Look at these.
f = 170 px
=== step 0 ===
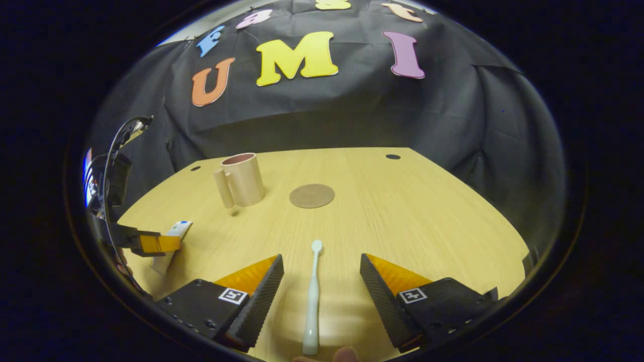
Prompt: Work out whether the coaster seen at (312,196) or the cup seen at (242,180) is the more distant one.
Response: That would be the coaster.

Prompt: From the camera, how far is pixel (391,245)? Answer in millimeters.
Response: I'd estimate 187mm.

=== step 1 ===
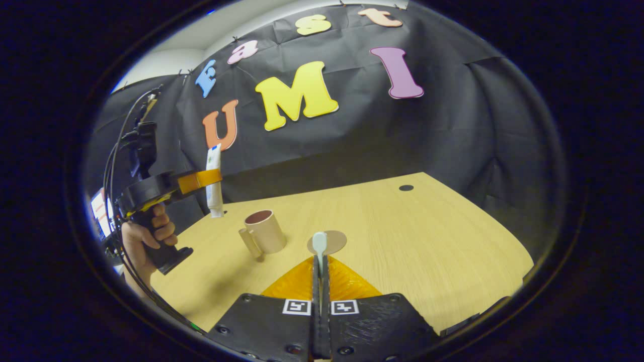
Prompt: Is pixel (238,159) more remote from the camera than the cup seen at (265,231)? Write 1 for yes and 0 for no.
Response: 1

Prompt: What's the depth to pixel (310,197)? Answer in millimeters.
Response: That's 627mm.

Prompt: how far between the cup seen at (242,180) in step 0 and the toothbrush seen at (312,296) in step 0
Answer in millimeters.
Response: roughly 241mm

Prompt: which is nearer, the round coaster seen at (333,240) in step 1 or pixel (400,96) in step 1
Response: The round coaster seen at (333,240) in step 1 is the nearer one.

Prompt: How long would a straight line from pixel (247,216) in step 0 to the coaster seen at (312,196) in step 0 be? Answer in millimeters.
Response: Around 131mm, point to point.

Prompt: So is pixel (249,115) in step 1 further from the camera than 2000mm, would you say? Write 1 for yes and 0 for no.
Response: 0

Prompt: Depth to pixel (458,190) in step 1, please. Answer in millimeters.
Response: The depth is 537mm.

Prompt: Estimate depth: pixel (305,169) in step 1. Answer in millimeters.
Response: 679mm.

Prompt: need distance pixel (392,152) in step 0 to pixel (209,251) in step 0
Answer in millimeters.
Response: That's roughly 618mm.

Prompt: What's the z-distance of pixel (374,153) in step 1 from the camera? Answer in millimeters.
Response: 597mm from the camera.

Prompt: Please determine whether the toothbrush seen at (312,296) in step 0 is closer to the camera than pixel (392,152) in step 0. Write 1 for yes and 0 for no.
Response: 1

